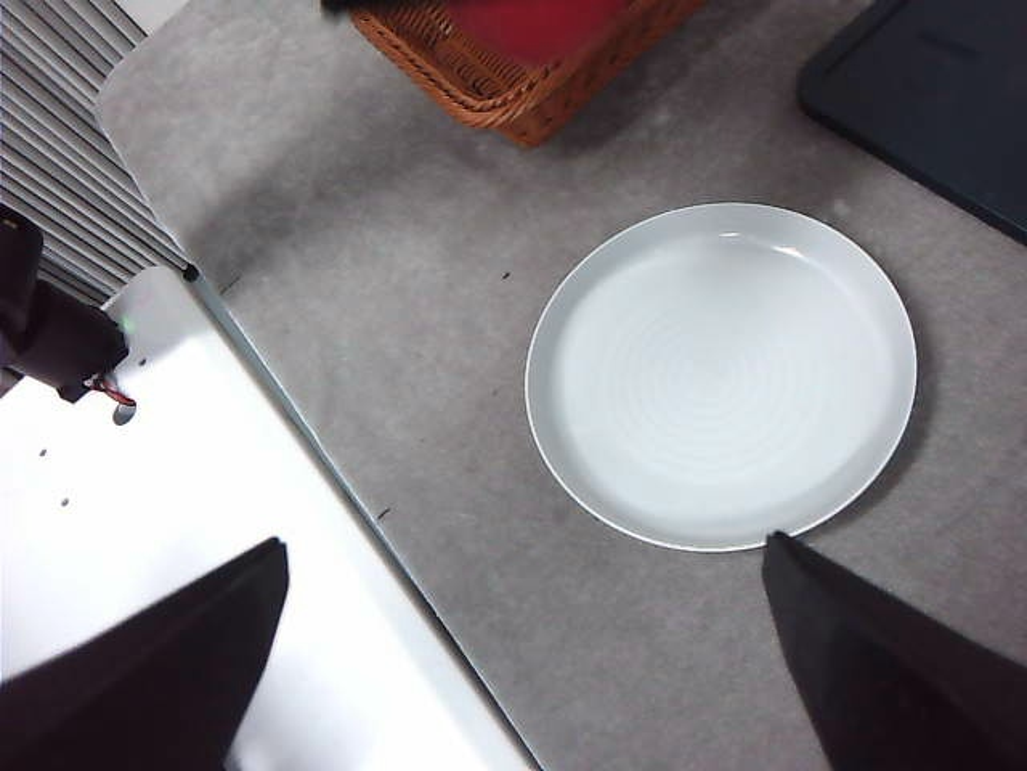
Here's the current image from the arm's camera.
Seen from the camera, the basket seen at (467, 55) lies at a depth of 21 in.
In reality, the plate seen at (722, 375) is 7 in wide.
Seen from the camera, the tray seen at (939, 89) lies at a depth of 15 in.
